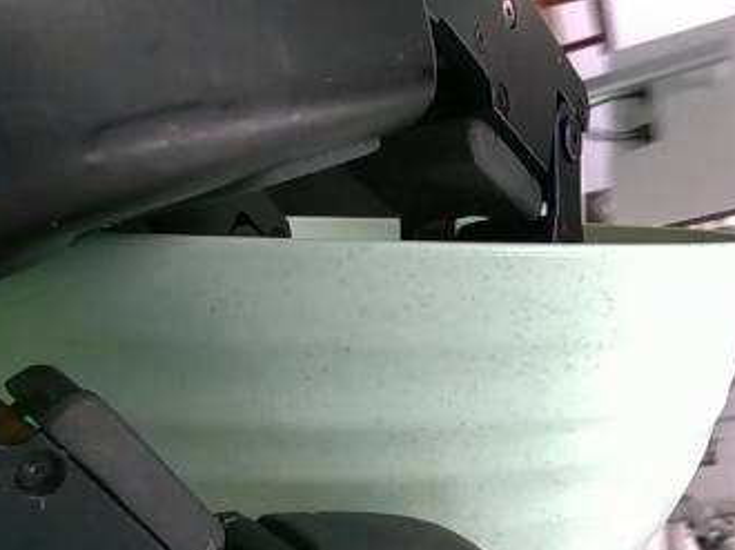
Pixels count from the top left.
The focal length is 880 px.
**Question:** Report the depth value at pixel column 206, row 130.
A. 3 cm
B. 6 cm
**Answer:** B

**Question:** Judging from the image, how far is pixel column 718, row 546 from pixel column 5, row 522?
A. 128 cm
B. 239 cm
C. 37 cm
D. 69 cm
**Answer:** B

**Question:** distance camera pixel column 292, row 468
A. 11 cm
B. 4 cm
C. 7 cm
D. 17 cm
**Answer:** A

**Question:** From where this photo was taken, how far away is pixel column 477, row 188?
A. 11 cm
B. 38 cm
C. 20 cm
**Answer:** A

